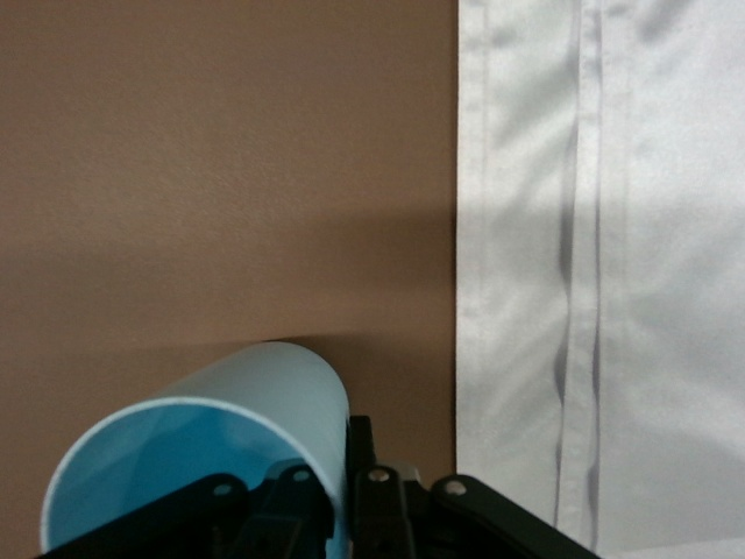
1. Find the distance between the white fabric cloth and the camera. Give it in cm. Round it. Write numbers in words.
seventeen centimetres
